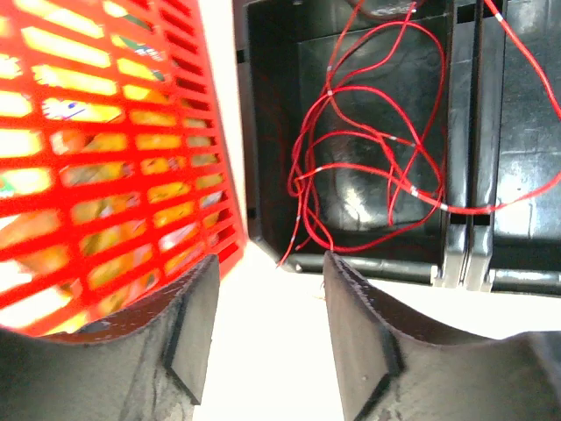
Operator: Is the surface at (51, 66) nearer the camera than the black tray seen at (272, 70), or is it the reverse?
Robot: The nearer one is the surface at (51, 66).
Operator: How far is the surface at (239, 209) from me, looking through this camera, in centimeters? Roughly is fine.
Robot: About 30cm from the camera.
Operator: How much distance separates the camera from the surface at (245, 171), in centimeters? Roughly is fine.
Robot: Approximately 20cm.
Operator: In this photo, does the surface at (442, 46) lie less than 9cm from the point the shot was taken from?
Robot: no
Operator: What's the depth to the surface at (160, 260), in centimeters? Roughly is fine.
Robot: Roughly 20cm from the viewpoint.
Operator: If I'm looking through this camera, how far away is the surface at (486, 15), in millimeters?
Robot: 139mm.
